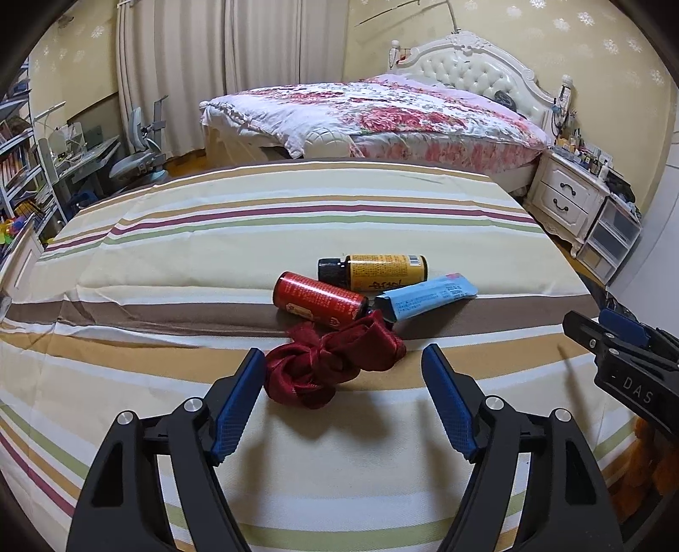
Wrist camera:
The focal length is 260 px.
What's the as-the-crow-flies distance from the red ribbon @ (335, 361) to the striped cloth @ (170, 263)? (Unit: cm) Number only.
17.8

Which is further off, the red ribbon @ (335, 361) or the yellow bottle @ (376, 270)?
yellow bottle

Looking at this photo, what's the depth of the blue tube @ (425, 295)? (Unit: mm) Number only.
144

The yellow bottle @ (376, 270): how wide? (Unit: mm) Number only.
23

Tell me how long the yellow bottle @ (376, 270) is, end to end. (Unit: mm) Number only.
71

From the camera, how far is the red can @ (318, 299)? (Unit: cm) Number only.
14.5

